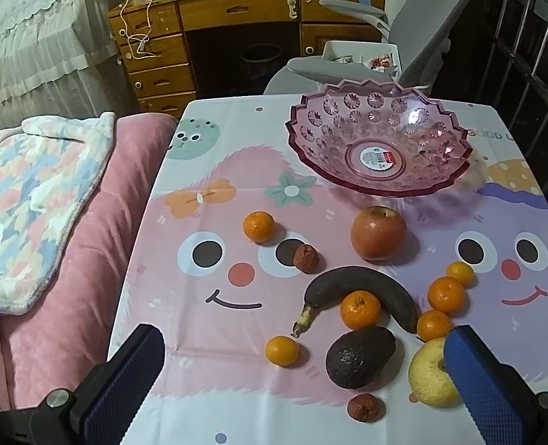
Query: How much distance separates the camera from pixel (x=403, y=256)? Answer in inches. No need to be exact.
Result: 16
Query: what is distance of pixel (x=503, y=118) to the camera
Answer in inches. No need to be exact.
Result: 29
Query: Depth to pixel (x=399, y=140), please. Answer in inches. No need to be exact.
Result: 20
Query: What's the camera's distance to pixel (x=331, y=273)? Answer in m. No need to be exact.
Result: 0.37
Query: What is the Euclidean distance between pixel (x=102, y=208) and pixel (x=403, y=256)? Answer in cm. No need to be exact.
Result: 63
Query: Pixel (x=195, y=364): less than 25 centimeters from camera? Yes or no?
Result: No.
